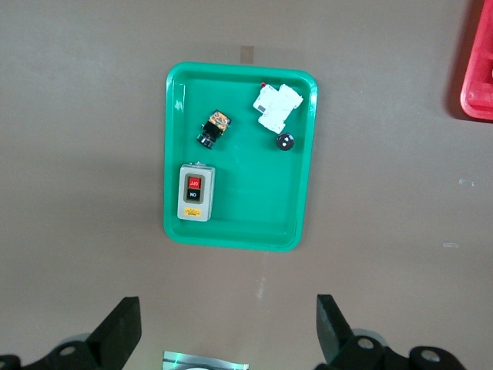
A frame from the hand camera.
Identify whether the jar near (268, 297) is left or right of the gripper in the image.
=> jar not visible
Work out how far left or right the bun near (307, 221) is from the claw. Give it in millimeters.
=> no bun visible
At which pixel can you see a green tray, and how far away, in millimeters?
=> (173, 155), 543 millimeters
